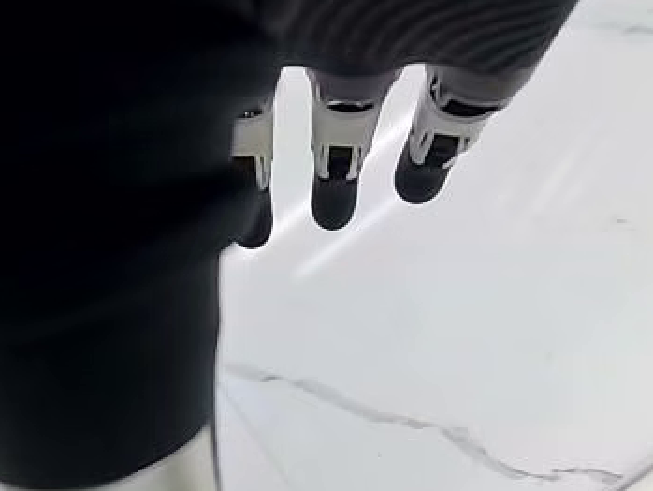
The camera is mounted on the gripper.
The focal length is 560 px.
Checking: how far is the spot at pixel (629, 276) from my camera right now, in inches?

It's about 23.5 in away.

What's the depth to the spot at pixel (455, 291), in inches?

That's 23.7 in.

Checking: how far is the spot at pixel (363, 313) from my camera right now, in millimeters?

Maybe 597 mm.

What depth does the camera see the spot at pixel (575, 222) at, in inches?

Close to 24.2 in.

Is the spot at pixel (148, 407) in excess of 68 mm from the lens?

No.

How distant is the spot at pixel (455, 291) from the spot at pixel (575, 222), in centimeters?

About 13.3 cm.

